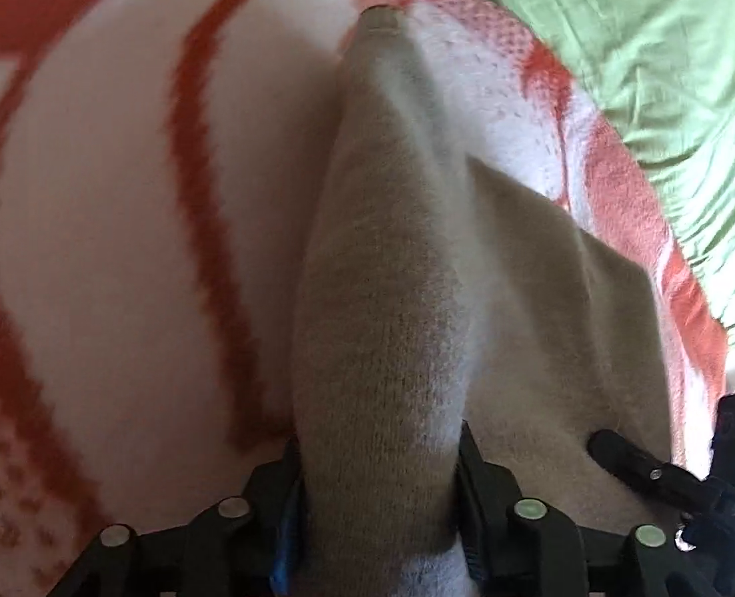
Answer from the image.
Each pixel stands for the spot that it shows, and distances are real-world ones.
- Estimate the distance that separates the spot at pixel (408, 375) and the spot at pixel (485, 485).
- 3.2 cm.
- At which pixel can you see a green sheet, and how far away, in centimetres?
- (623, 12), 25.4 cm
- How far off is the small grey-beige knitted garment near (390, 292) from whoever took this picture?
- 10.5 cm.
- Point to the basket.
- I don't see the basket anywhere in the frame.
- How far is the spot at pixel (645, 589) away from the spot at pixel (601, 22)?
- 42.0 cm.
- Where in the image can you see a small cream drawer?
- I can't find the small cream drawer in this picture.
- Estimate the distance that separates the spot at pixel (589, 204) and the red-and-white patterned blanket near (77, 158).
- 44.3 cm.
